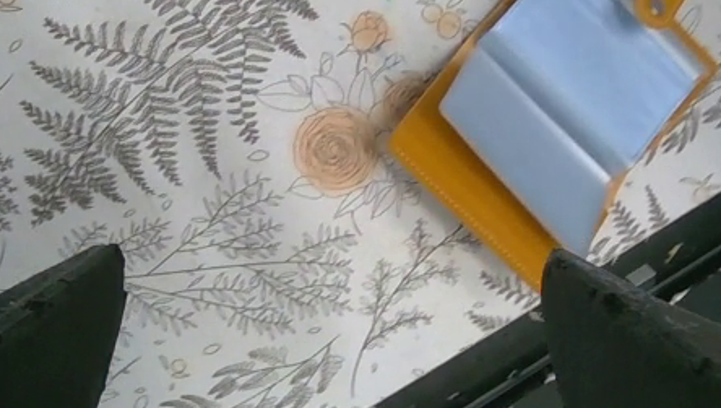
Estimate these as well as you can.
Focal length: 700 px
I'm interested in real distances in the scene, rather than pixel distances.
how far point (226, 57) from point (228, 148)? About 1.6 inches.
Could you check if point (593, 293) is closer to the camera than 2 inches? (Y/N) N.
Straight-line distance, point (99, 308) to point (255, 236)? About 7.2 inches.
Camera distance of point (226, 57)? About 12.2 inches.
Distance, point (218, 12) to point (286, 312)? About 5.5 inches.
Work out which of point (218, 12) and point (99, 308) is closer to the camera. Point (99, 308).
